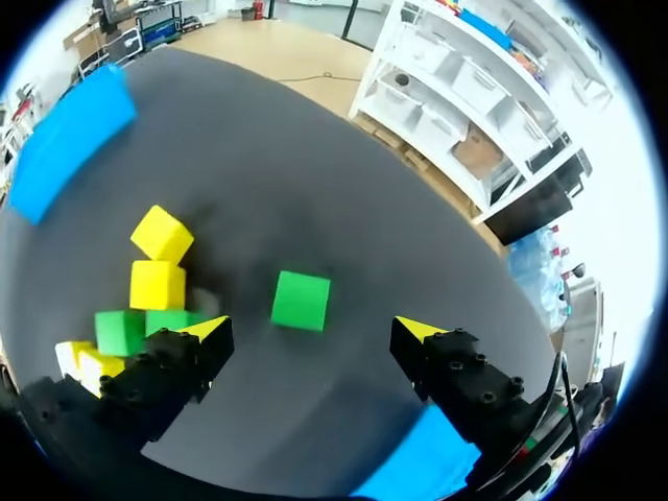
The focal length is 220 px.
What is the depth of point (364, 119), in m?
1.24
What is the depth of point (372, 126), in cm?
122.4
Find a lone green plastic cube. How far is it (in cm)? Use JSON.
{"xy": [301, 302], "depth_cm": 11.6}
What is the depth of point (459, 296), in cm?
16.8
